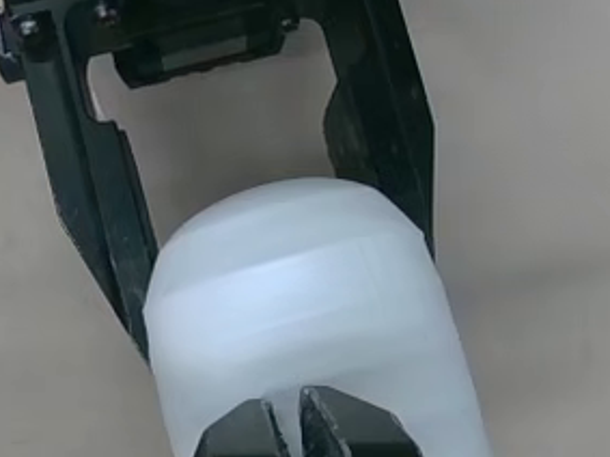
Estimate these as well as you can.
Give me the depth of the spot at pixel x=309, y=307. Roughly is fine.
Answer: About 110 mm
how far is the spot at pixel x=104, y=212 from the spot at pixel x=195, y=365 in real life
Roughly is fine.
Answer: About 53 mm
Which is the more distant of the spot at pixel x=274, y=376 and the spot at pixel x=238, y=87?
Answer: The spot at pixel x=238, y=87
